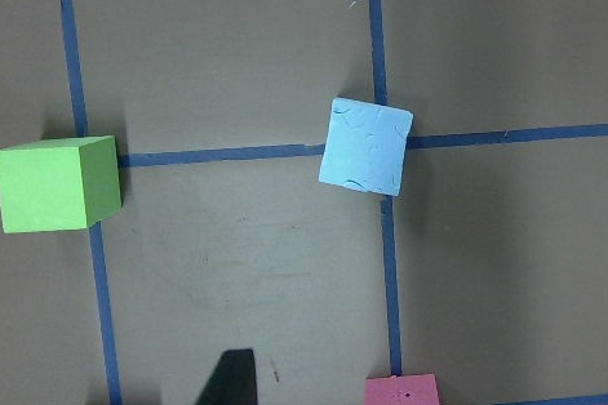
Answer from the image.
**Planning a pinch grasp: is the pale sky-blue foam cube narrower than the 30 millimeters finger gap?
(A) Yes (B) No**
(B) No

